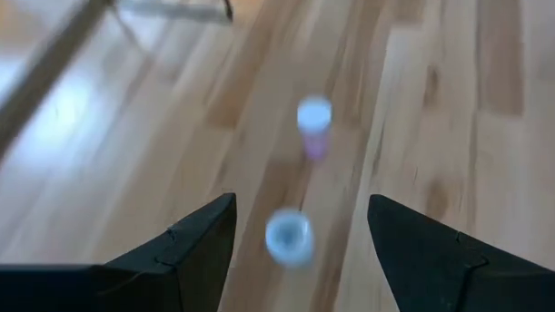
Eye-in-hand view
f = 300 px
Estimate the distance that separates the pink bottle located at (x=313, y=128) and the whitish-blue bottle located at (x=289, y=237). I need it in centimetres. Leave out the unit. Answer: 8.2
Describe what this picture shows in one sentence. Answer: A blurry view past two black gripper fingers shows two small pale-topped items, one with a pinkish-purple body, on a wood-grain surface.
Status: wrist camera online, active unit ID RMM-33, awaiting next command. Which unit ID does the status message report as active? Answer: The active unit ID is RMM-33.
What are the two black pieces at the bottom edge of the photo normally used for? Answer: Gripping and holding objects
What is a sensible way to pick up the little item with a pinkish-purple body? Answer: Hold it gently around its sides and keep it upright so it doesn't tip over.
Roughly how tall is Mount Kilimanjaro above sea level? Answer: Mount Kilimanjaro rises about 5,895 metres above sea level.
